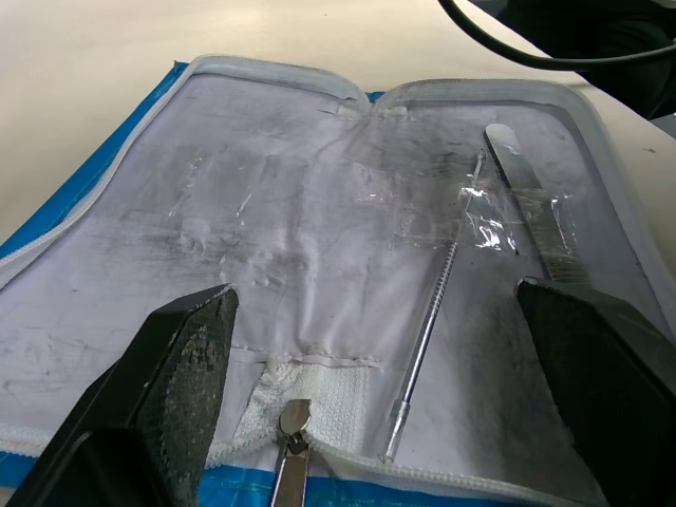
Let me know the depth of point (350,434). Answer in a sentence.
The photo places point (350,434) at a depth of 8.0 centimetres.

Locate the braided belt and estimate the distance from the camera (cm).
I don't see any braided belt in this image.

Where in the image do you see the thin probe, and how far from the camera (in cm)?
(428,318), 9.9 centimetres

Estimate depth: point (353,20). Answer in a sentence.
Point (353,20) is at a depth of 27.5 centimetres.

